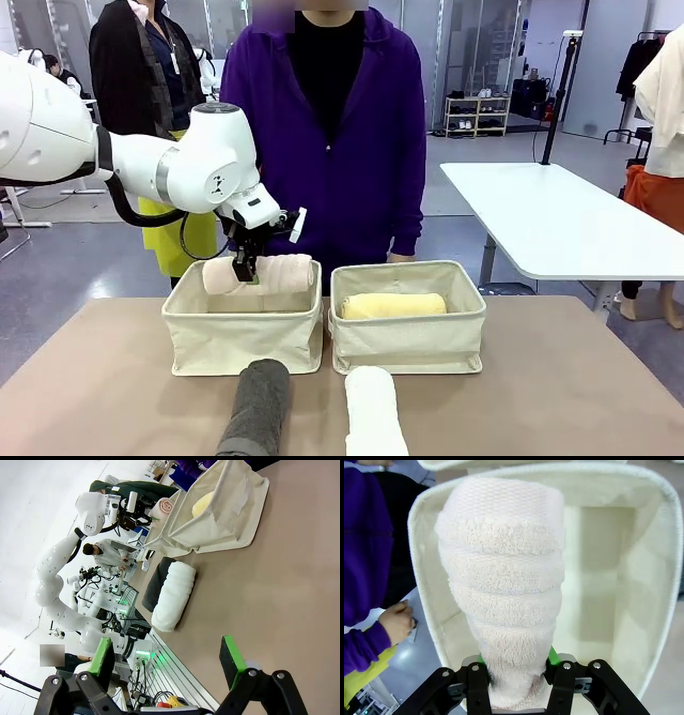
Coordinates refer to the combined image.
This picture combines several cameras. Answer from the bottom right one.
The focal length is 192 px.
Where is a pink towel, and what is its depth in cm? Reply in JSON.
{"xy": [503, 582], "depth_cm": 8.7}
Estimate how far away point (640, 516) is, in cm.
15.9
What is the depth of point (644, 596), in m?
0.162
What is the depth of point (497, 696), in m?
0.116
